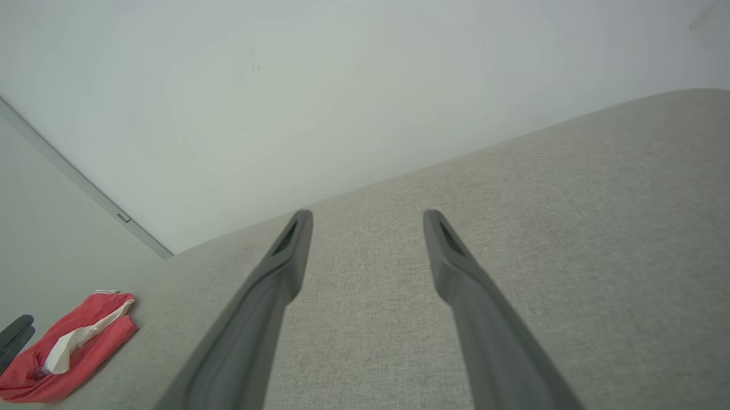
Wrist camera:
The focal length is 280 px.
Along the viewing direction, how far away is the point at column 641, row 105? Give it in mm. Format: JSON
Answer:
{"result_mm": 346}
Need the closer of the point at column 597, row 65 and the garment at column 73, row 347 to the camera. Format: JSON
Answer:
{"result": "garment at column 73, row 347"}
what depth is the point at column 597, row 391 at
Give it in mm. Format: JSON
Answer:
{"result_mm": 152}
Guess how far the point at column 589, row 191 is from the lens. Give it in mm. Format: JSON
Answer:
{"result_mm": 260}
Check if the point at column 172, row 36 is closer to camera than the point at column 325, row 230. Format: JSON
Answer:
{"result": false}
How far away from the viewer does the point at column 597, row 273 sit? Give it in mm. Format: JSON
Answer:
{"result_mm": 199}
